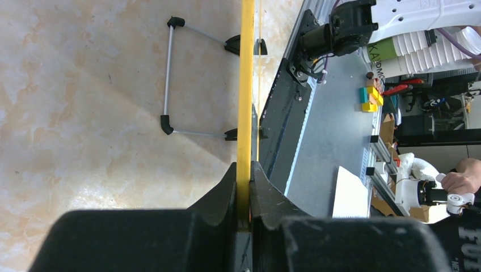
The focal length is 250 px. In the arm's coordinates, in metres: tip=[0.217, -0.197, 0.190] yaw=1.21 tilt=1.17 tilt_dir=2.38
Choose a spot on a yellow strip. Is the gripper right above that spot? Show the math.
Yellow strip: at (246, 69)
Spot straight below the gripper: (136, 168)
Offset right in the image ≈ -0.027 m (measured in the arm's xy plane; from this camera angle, the point appears right of the landing spot)
Offset up in the image ≈ 0.045 m
Image right, in the arm's axes = (cos(yaw), sin(yaw)) = (cos(1.21), sin(1.21)) = (0.353, 0.936)
Image up, in the arm's axes = (-sin(yaw), cos(yaw)) = (-0.936, 0.353)
Move = offset right · image right + offset up · image up = -0.027 · (0.353, 0.936) + 0.045 · (-0.936, 0.353) = (-0.052, -0.009) m
New position = tip + move = (0.217, -0.197) + (-0.052, -0.009) = (0.165, -0.206) m
Distance to move = √((-0.052)² + (-0.009)²) = 0.053 m
Lined up (within 0.02 m)? 0.053 ≥ 0.02, so no
